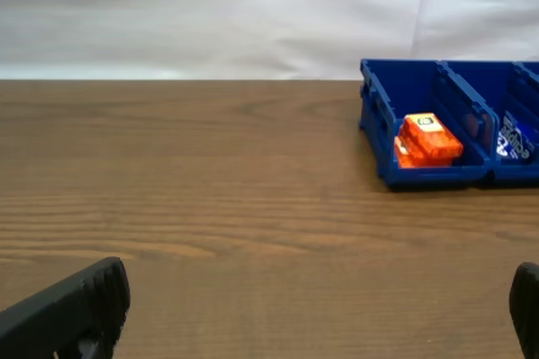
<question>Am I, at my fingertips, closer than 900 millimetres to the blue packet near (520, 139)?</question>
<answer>yes</answer>
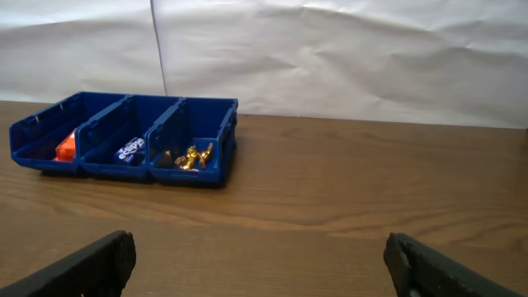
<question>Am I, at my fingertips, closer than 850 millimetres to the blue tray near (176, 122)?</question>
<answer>yes</answer>
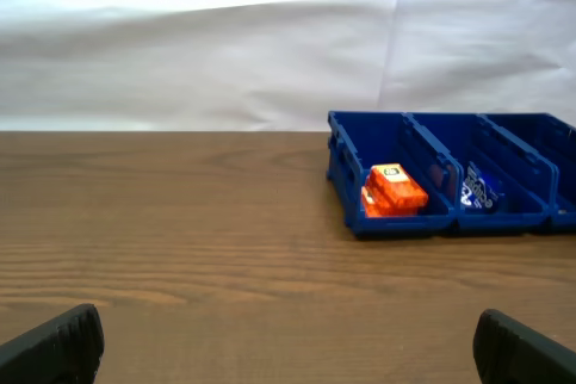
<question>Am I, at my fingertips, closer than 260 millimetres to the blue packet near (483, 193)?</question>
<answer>no</answer>
